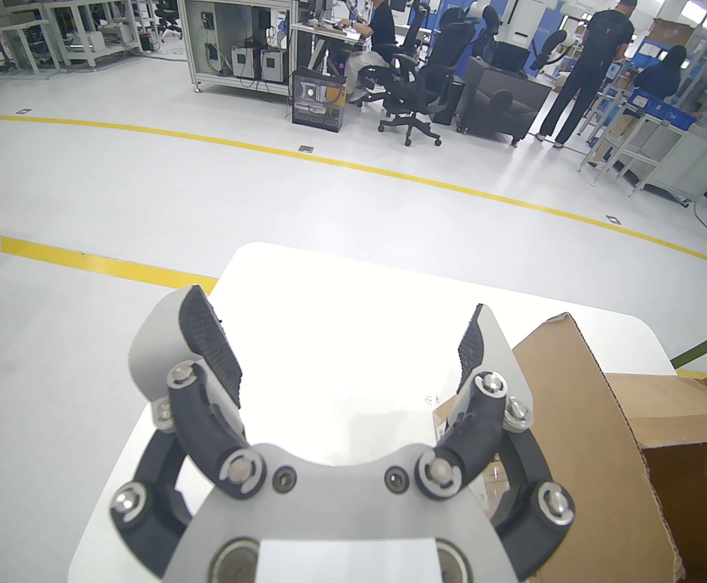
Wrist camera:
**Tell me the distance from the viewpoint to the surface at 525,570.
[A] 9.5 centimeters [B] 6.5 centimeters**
B

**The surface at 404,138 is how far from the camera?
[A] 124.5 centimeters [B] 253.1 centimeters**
B

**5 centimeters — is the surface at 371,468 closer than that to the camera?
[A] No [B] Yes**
A

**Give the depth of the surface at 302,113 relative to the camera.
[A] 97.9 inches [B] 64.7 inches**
A

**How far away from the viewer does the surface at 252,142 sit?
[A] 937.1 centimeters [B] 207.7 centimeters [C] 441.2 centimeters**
B

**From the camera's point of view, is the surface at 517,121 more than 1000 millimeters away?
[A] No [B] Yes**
B

